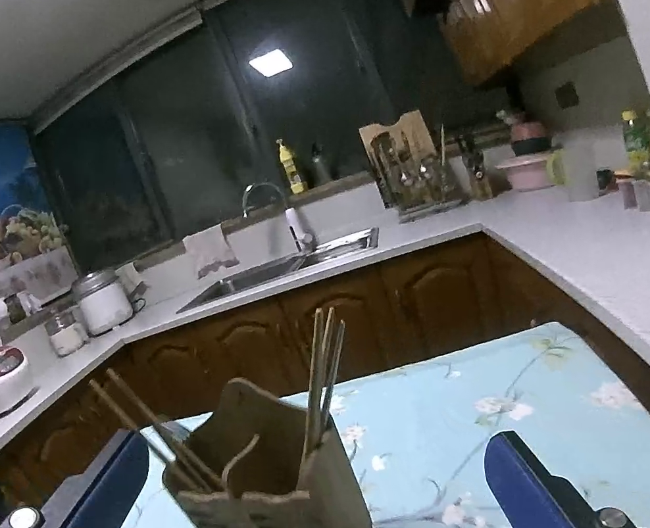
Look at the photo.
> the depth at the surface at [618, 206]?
85.9 cm or so.
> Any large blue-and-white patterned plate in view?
no
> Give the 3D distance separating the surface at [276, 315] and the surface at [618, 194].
~118.7 cm
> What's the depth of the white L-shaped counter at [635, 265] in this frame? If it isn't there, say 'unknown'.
52.3 cm from the camera.
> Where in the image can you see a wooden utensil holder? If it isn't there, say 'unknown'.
[279, 512]
